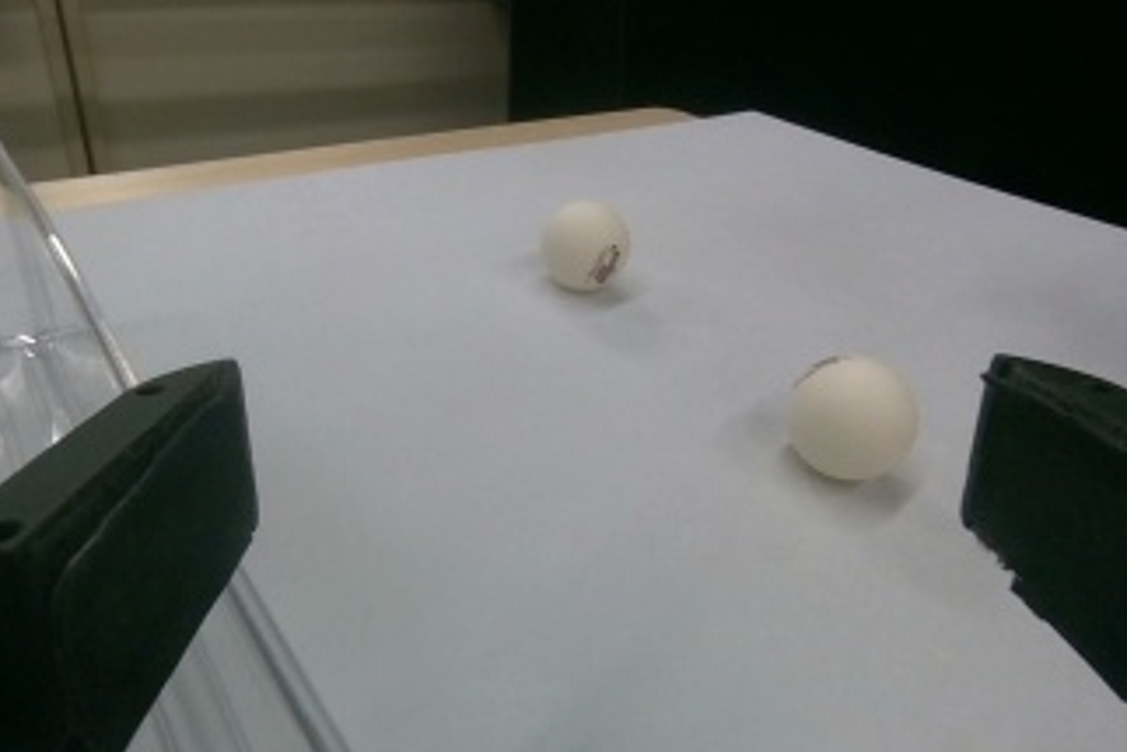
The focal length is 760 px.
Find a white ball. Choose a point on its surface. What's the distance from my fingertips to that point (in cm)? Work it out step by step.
Where the fingertips would meet: pixel (597, 389), depth ≈ 11.4 cm
White ball: pixel (855, 407), depth ≈ 22.9 cm
Ahead = object depth - fingertip depth = 22.9 - 11.4 = 11.5 cm
Right of the fingertips ≈ 8.8 cm
Down from the fingertips ≈ 1.3 cm
Distance = √(ahead² + right² + down²) = √(11.5² + 8.8² + 1.3²) = 14.5 cm
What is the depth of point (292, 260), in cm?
34.4
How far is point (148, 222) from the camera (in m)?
0.363
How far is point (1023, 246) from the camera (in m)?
0.458
